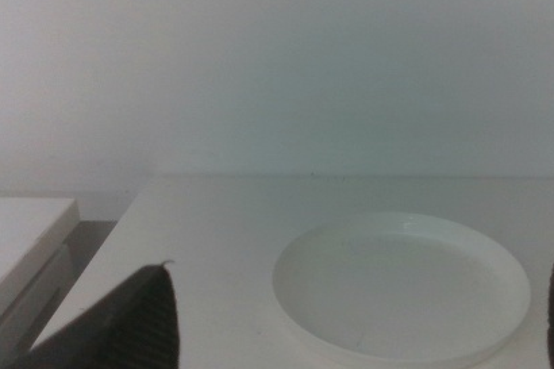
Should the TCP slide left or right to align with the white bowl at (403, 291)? right
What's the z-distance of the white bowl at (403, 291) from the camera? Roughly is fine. 0.46 m
